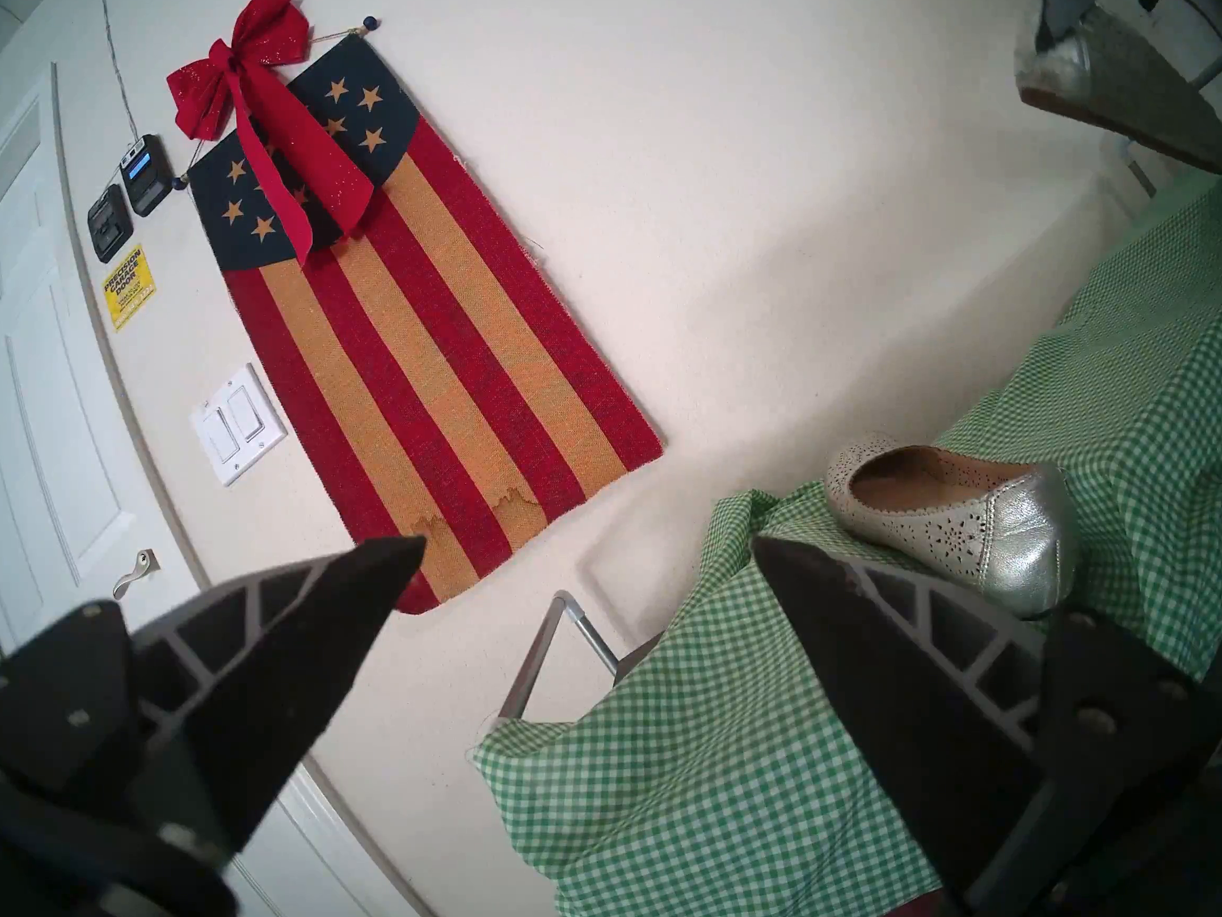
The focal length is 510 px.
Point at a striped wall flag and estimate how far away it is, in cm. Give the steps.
Pixel: (458, 415)
Opposite edges: (281, 400), (514, 238)
Apparent span = sqrt((514 - 281)**2 + (400 - 238)**2) = 284 px
Real span ~ 33.2 cm
Distance from the camera = focal length * real span / apparent span = 510 * 33.2 / 284 = 59.6 cm
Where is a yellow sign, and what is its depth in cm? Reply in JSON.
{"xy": [131, 284], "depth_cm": 65.3}
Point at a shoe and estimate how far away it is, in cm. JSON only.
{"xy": [987, 524], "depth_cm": 21.3}
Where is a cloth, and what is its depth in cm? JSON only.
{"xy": [711, 799], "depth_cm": 17.8}
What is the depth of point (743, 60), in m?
0.561
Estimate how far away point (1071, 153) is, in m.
0.494
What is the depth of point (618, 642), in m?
0.516
